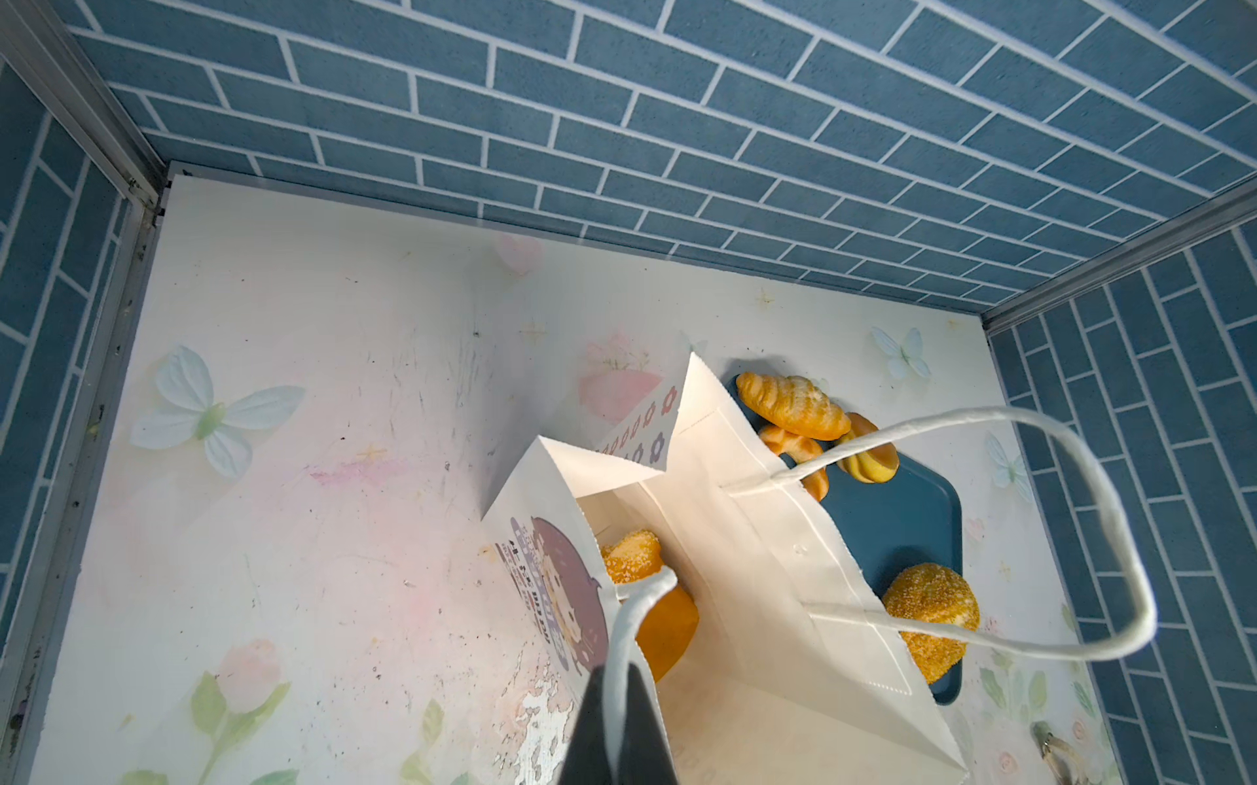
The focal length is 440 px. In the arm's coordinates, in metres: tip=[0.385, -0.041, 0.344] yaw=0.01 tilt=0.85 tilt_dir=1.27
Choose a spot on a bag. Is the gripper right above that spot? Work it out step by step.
Bag: pixel (741, 557)
Where the gripper would land: (482, 615)
Error right in the picture: about 0.137 m
Error up in the picture: about 0.036 m
Picture right, in the arm's axes = (cos(yaw), sin(yaw)) = (cos(0.01), sin(0.01)) = (1.000, 0.010)
Picture up, in the arm's axes = (-sin(yaw), cos(yaw)) = (-0.010, 1.000)
Move = error right * picture right + error up * picture up = 0.137 * (1.000, 0.010) + 0.036 * (-0.010, 1.000) = (0.137, 0.037) m
Goal = tip + move = (0.385, -0.041) + (0.137, 0.037) = (0.522, -0.004) m
Distance to move = sqrt(0.137^2 + 0.037^2) = 0.142 m
Lined up (within 0.02 m)? 0.142 >= 0.02, so no
